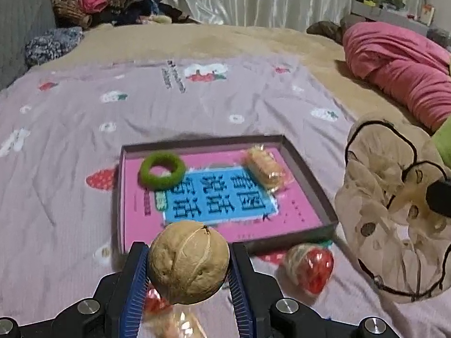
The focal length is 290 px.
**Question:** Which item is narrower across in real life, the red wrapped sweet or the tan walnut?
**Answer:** tan walnut

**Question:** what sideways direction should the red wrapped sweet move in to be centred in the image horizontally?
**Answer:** left

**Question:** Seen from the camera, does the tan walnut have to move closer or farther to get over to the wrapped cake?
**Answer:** farther

